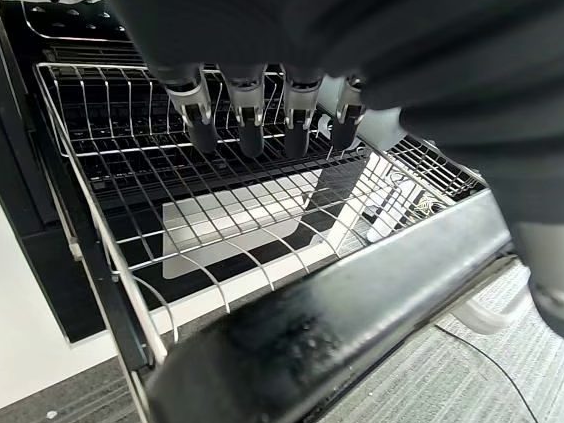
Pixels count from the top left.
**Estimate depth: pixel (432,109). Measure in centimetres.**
6.3 centimetres.

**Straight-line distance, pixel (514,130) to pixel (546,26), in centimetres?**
1.9 centimetres.

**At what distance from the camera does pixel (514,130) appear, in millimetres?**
60 millimetres.

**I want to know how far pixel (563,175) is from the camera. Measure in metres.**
0.063 metres.

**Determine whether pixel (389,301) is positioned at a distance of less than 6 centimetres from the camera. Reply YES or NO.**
NO.

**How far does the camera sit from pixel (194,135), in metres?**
0.150 metres.

